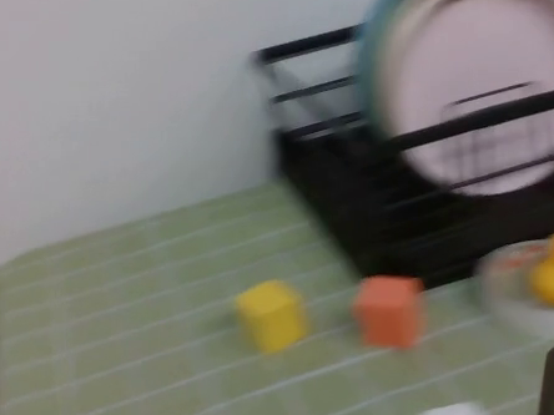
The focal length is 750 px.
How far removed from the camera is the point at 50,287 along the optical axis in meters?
0.717

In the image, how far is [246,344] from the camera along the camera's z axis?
58.1 cm

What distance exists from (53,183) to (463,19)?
1.421ft

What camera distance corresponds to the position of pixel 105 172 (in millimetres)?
787

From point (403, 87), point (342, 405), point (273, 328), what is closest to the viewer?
point (342, 405)

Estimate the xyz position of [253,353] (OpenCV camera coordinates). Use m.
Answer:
(-0.017, 0.111, 0.570)

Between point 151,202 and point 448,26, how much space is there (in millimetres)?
365

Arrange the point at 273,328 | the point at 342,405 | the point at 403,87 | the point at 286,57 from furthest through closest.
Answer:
the point at 286,57, the point at 403,87, the point at 273,328, the point at 342,405

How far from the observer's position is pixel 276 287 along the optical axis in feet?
1.886

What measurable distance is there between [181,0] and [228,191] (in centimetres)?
21.1

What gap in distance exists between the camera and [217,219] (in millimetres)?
778

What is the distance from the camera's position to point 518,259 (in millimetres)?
571

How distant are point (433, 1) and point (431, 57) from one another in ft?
0.154

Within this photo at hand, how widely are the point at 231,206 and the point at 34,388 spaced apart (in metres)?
0.290

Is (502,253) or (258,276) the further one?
(258,276)

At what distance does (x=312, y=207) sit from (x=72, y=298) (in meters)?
0.239

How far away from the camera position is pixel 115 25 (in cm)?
72.4

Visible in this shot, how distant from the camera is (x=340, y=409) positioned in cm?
50.0

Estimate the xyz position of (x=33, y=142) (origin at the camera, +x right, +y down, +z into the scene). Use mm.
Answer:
(-240, -64, 755)

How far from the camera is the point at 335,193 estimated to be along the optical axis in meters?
0.729

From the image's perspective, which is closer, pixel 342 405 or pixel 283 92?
pixel 342 405

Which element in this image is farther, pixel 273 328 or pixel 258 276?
pixel 258 276

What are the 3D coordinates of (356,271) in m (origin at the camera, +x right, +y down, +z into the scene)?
(0.067, 0.054, 0.636)
